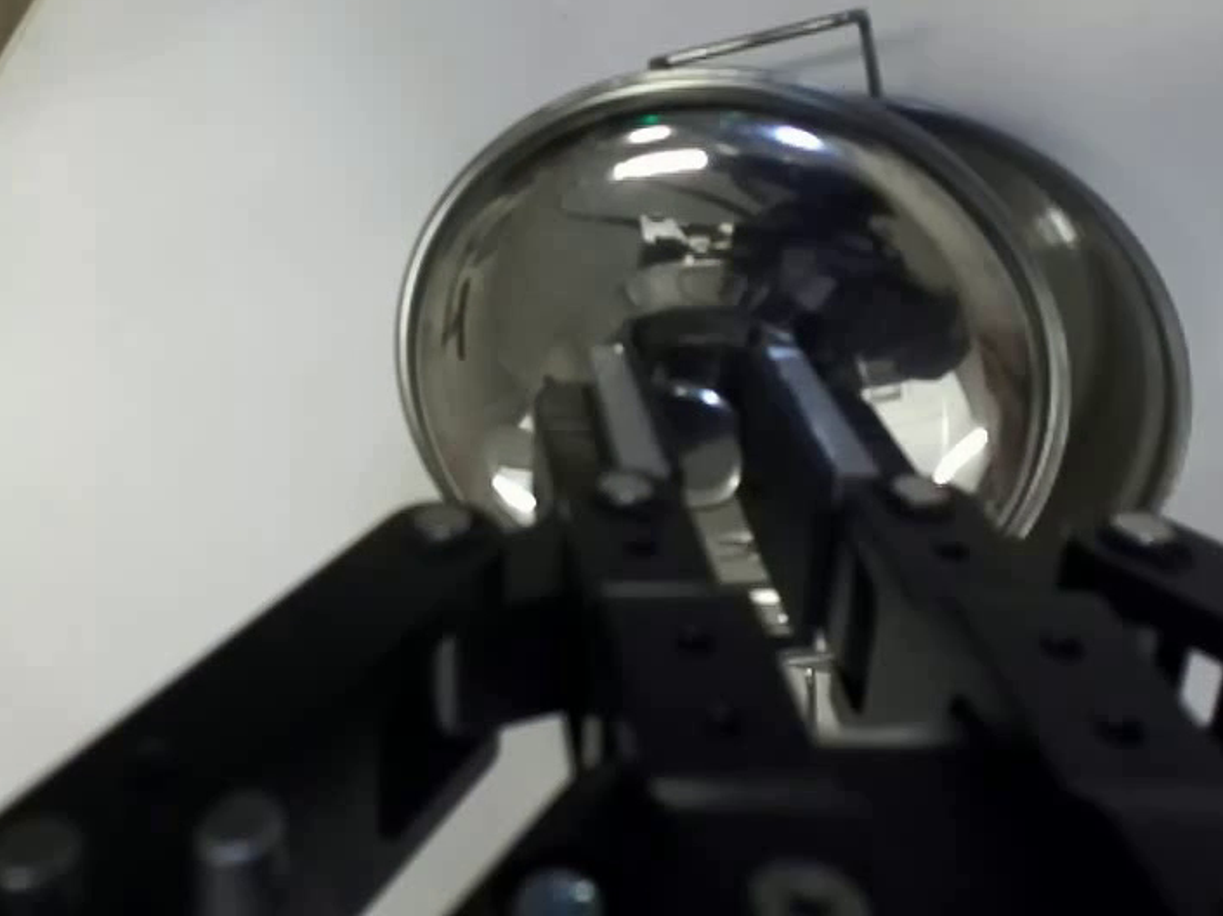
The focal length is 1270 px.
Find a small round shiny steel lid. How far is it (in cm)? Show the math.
Pixel: (699, 189)
Opposite edges: (405, 291), (1054, 303)
Apparent size = sqrt((1054 - 405)^2 + (303 - 291)^2) = 649 px
Real size: about 9.4 cm
Depth = focal length * real size / apparent size = 1270 * 9.4 / 649 = 18.4 cm
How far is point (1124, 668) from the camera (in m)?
0.096
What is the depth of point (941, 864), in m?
0.084
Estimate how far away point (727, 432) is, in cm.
16.8
